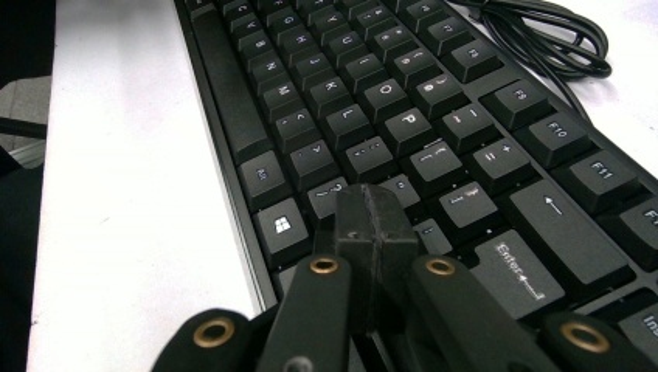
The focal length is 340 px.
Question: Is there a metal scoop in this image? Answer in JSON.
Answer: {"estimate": false}

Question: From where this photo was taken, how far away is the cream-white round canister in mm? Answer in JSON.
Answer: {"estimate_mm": null}

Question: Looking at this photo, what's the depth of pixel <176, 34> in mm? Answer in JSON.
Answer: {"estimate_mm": 218}

